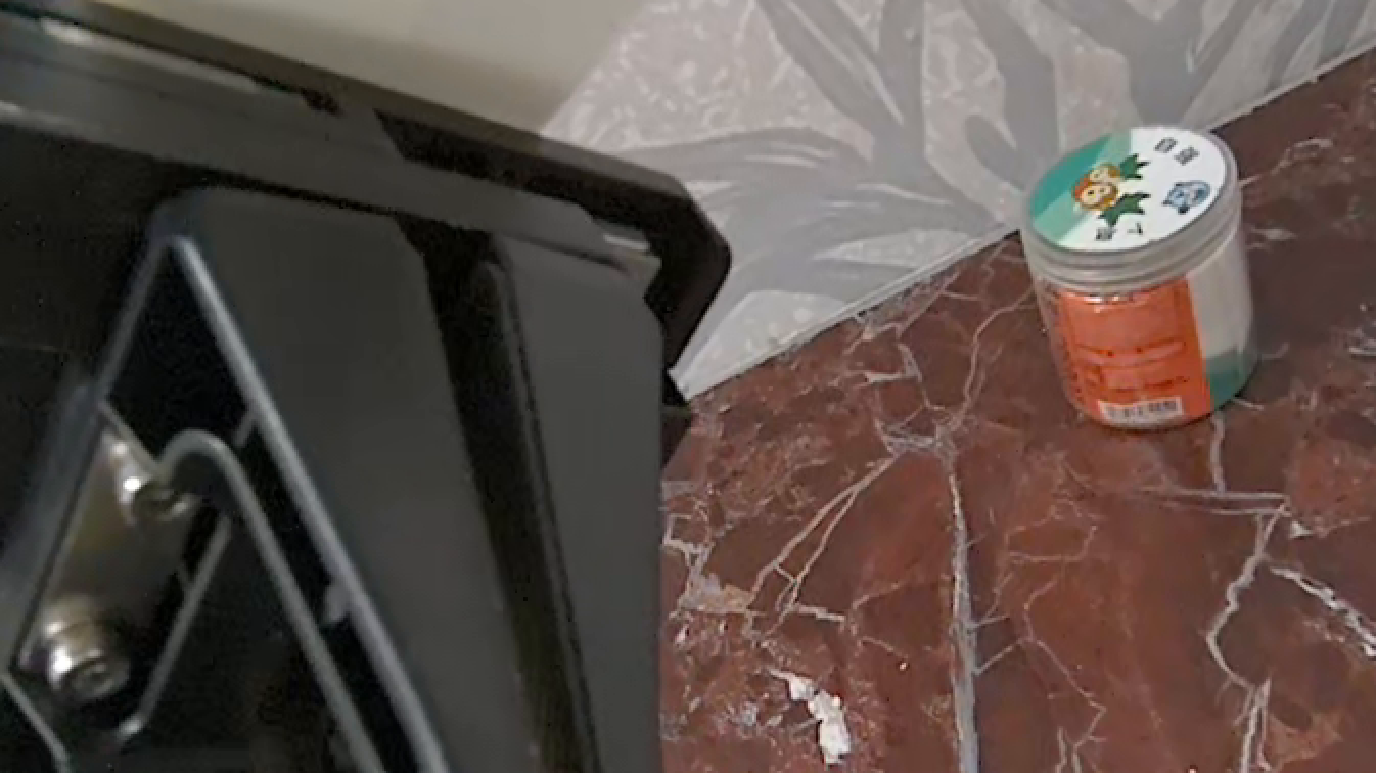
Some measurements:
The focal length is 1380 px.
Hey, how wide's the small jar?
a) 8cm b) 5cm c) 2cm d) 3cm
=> a) 8cm
